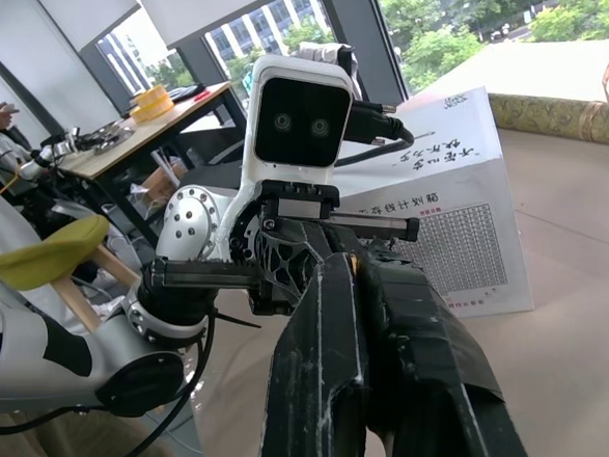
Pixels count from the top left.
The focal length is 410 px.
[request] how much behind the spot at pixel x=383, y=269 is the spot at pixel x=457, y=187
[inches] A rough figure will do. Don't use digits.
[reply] Eight inches.
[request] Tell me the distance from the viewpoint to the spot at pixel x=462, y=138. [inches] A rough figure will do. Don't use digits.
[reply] Eleven inches.
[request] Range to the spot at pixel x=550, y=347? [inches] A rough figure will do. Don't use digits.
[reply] Eleven inches.
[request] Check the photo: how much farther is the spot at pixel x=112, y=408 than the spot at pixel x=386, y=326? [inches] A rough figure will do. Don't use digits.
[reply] Nine inches.
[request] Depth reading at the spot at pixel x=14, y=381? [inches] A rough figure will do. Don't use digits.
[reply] Ten inches.
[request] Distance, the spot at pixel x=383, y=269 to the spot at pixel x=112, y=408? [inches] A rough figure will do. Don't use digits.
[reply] Twelve inches.
